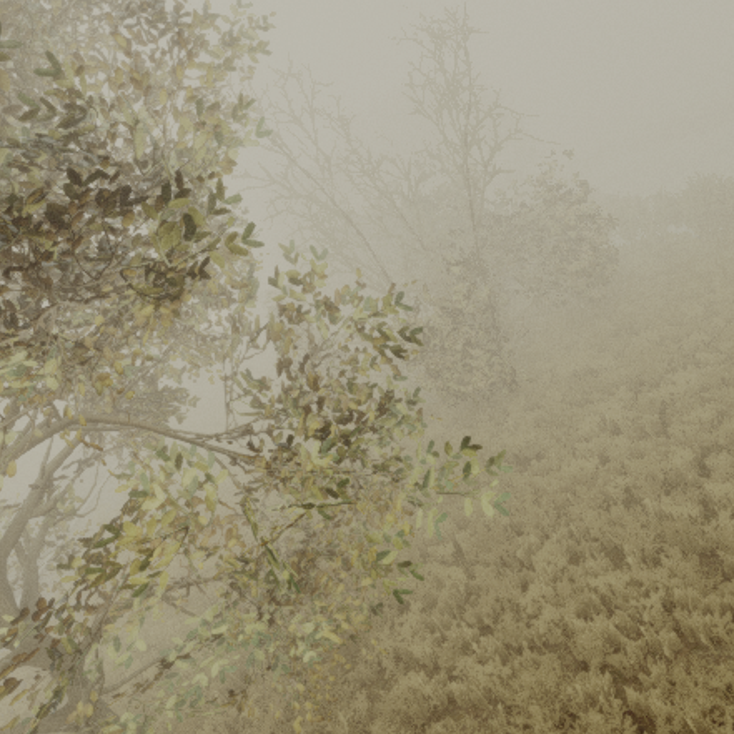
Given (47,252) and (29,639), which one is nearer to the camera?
(47,252)

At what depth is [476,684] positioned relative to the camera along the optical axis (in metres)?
7.58

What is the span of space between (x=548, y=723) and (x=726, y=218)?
770 inches

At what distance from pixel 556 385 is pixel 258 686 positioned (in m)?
9.20

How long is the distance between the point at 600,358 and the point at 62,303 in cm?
1377

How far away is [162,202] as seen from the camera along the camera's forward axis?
3158 millimetres

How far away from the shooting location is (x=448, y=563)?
10352 millimetres

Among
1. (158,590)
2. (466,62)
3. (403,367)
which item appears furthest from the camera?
(403,367)

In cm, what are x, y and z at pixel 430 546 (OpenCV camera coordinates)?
(121, 342, 1089)

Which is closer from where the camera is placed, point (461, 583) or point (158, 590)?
point (158, 590)

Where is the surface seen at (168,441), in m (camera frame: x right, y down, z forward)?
(-9.57, 3.47, 25.89)

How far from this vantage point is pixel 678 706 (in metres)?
6.12

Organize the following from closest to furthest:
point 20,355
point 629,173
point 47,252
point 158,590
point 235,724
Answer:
point 47,252
point 20,355
point 158,590
point 235,724
point 629,173

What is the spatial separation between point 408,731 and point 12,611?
519 centimetres

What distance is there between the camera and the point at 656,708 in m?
6.38

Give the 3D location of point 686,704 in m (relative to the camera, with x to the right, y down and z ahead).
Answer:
(3.34, 3.49, 6.16)

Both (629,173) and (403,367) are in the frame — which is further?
(629,173)

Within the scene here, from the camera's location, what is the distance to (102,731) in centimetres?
517

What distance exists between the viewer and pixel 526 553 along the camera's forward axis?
9.48 metres

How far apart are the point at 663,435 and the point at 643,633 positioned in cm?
490
